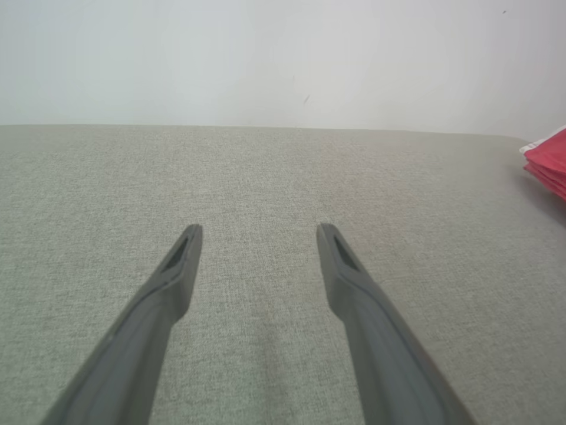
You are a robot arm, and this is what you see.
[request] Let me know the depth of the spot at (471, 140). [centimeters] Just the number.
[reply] 46.8
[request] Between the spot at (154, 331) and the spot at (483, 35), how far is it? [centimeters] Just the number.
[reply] 79.0
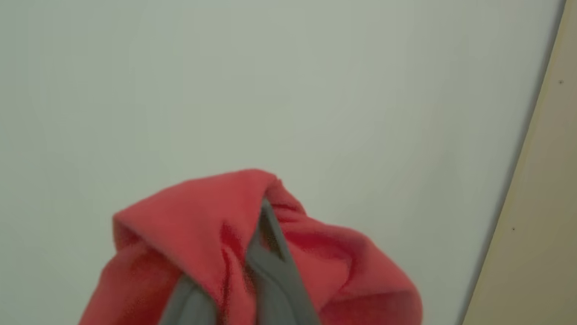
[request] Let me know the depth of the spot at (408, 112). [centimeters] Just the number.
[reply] 79.6
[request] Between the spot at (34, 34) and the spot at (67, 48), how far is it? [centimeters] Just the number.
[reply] 3.9
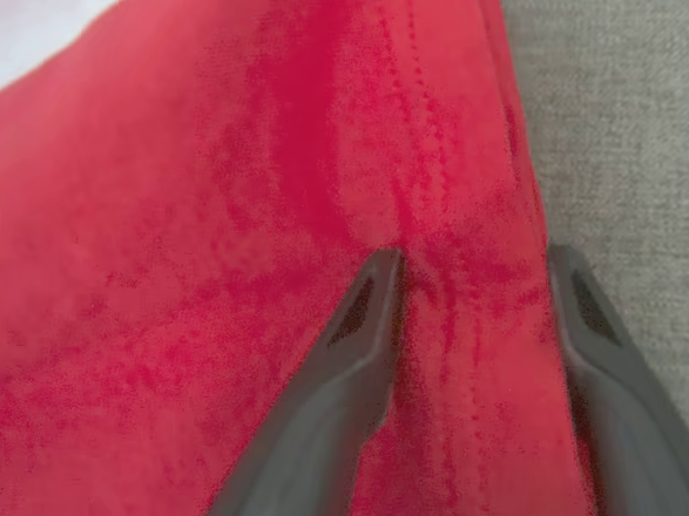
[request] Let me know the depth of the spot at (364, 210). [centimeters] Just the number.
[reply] 10.8
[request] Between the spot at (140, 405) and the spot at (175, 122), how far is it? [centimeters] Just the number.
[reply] 5.3
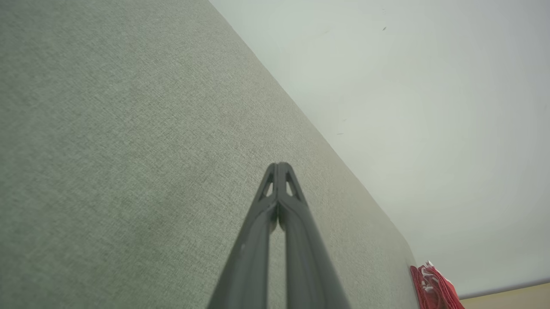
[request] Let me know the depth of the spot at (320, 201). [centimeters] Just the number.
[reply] 33.5
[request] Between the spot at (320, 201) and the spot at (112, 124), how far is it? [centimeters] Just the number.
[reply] 28.3
